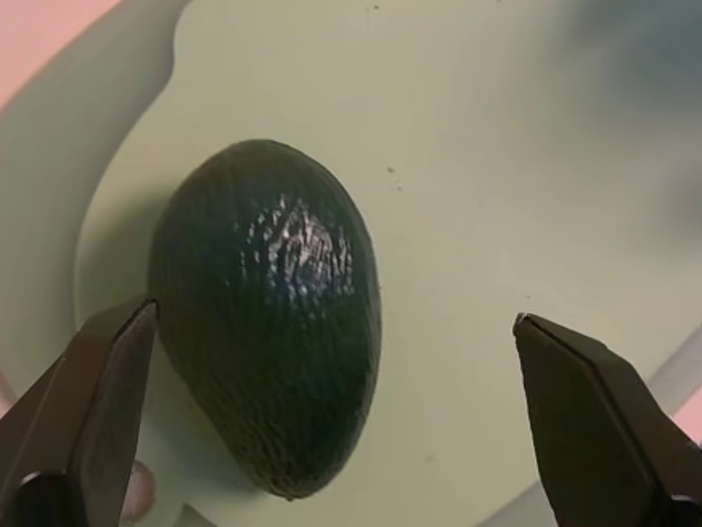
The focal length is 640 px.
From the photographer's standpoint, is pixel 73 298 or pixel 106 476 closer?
pixel 106 476

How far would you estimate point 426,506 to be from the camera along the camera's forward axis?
0.707 feet

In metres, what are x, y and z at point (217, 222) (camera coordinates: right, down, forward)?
(-0.033, -0.010, 0.155)

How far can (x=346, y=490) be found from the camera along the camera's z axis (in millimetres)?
210

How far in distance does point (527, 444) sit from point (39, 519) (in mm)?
184

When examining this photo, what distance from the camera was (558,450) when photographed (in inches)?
4.29

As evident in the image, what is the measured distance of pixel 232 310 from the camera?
0.500 ft

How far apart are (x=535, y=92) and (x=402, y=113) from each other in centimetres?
5.0

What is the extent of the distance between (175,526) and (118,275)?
0.084 metres

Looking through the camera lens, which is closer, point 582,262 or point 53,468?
point 53,468

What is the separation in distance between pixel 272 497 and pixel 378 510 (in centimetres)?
3.6

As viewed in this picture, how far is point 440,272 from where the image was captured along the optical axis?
0.223 meters

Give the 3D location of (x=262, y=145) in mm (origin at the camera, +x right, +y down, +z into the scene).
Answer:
(-24, -31, 170)

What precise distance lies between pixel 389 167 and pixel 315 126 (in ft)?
0.095

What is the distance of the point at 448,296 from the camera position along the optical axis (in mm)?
223

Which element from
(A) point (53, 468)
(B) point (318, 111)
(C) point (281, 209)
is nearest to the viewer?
(A) point (53, 468)

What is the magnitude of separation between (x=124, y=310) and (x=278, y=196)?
0.057m

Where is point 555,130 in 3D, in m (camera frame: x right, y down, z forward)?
(0.072, -0.047, 0.237)

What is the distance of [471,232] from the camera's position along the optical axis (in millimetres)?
227

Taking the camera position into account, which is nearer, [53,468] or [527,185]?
[53,468]

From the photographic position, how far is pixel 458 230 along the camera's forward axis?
0.742 feet

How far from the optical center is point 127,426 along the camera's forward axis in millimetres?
101

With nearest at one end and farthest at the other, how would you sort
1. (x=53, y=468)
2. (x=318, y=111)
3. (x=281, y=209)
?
1. (x=53, y=468)
2. (x=281, y=209)
3. (x=318, y=111)
